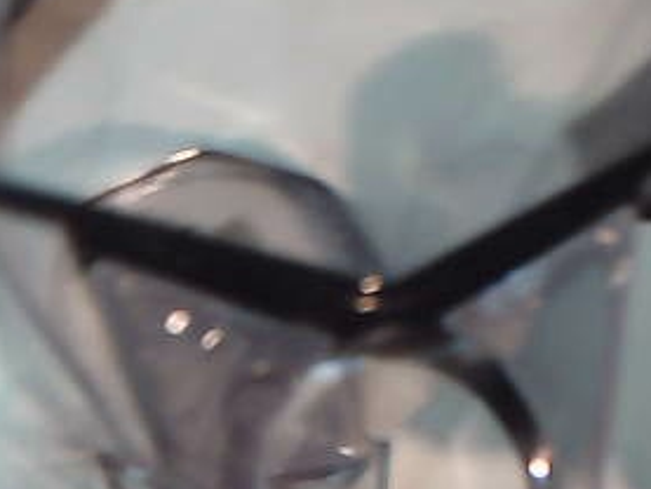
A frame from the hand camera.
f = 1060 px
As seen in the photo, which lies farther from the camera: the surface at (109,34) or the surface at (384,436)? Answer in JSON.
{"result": "surface at (109,34)"}
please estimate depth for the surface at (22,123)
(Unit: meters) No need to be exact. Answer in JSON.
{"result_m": 0.19}
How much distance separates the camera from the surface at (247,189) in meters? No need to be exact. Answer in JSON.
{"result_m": 0.19}
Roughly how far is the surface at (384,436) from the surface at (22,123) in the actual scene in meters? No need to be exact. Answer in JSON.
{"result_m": 0.08}
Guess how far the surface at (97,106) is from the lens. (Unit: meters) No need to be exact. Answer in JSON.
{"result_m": 0.19}
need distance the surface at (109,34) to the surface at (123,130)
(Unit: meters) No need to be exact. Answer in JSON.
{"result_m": 0.02}
